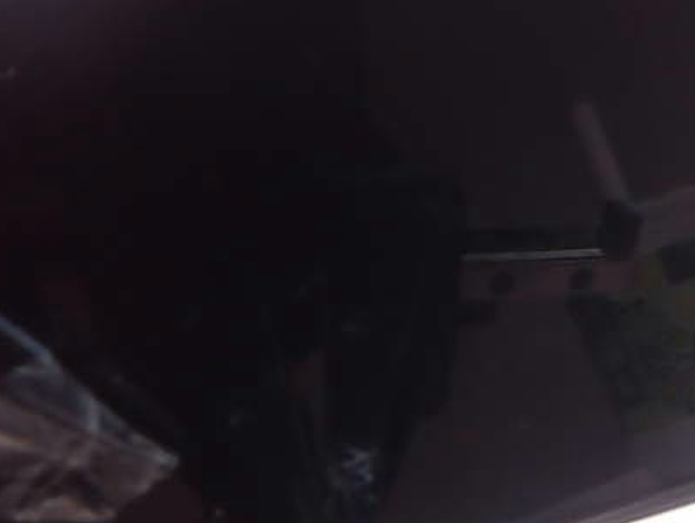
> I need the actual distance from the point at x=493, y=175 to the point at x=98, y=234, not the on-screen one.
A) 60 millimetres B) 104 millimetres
A
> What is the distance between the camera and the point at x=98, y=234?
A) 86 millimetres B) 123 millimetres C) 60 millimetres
B
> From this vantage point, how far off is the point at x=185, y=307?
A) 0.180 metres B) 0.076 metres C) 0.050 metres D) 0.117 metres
D
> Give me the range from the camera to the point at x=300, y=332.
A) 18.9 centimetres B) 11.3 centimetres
B
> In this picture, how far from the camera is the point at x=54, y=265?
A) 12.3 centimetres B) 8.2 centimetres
A
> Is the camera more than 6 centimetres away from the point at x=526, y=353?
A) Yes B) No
A
